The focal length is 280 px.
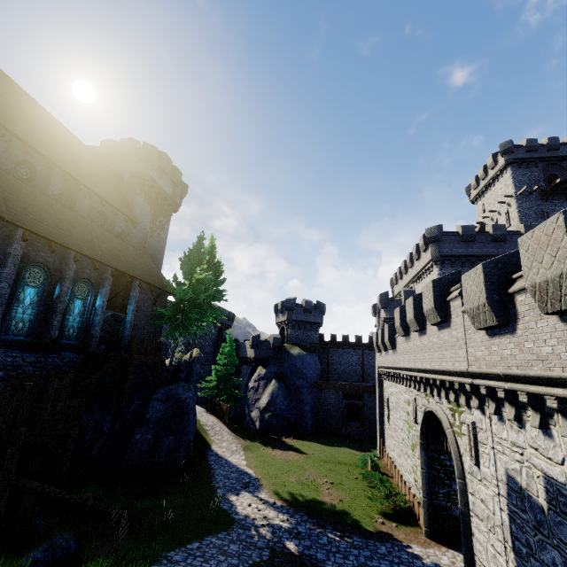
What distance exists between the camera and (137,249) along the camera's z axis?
25.2 m

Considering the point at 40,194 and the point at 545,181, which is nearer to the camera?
the point at 40,194

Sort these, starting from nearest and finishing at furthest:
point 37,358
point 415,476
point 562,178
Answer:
1. point 37,358
2. point 415,476
3. point 562,178

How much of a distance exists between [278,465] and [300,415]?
1133cm

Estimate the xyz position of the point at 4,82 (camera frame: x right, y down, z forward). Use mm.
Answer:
(-17906, -12895, 18219)

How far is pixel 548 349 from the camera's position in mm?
6344

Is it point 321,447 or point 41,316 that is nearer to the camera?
point 41,316

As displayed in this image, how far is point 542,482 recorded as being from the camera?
712 centimetres

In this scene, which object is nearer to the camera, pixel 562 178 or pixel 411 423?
pixel 411 423

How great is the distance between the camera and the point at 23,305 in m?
14.6

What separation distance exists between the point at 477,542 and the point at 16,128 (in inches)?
1168

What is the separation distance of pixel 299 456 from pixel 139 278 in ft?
68.4

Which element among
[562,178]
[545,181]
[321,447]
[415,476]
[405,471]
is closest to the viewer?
[415,476]

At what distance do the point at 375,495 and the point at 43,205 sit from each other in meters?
26.2

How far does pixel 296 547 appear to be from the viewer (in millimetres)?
13297

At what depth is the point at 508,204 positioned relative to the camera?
127 ft

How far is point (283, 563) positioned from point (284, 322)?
107ft

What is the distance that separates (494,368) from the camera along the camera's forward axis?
27.6ft

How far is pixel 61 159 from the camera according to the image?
1964 cm

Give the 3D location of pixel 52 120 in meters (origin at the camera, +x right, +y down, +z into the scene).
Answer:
(-17.68, -12.52, 21.72)

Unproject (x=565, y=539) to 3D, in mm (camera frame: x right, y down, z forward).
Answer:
(6368, 5789, 6398)

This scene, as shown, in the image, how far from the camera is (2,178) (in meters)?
14.4

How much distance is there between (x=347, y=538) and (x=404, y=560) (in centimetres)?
265
